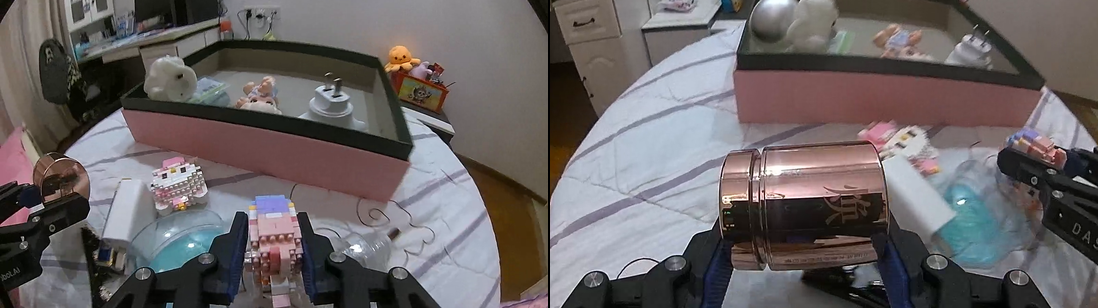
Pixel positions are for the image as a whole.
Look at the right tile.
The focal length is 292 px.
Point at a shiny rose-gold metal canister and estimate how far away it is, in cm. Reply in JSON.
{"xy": [805, 203], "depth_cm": 8.7}
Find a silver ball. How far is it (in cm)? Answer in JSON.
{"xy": [772, 16], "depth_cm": 19.5}
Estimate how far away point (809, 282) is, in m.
0.13
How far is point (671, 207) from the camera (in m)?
0.15
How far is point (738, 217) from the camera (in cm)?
8.6
